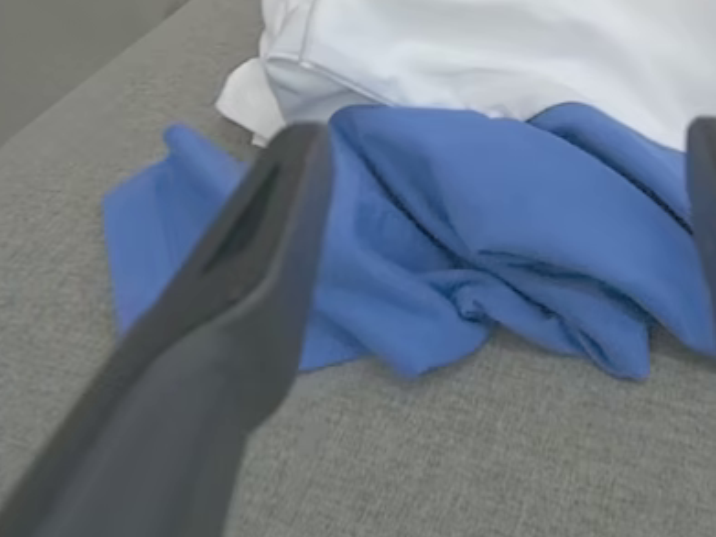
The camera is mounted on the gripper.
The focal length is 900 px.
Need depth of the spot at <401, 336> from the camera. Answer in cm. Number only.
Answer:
25.9
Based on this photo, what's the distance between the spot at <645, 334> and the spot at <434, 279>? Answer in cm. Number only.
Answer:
6.2
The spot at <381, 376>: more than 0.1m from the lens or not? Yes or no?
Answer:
yes
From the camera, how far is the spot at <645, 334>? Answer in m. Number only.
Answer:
0.258
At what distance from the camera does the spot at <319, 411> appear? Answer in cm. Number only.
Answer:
25.8
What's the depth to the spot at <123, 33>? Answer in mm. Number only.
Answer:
1060
